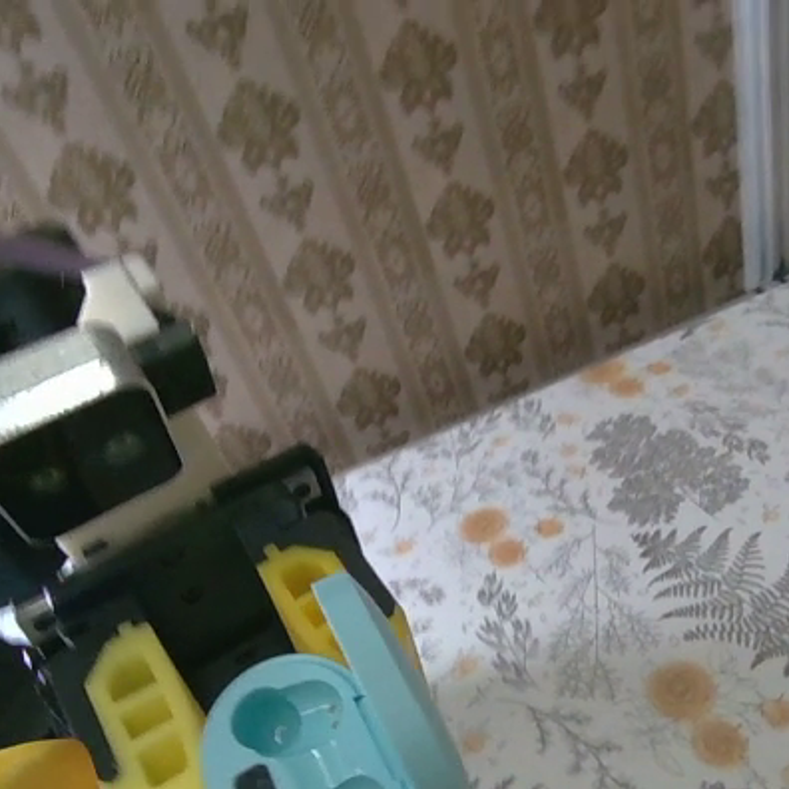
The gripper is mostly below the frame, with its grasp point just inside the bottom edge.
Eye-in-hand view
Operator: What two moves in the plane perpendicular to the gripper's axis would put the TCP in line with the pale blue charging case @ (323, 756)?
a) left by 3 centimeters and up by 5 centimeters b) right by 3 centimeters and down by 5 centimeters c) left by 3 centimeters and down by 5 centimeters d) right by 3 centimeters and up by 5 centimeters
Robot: c
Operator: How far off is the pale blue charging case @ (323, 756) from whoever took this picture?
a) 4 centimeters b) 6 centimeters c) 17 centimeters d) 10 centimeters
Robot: c
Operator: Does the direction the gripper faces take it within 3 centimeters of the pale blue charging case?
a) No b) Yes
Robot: a
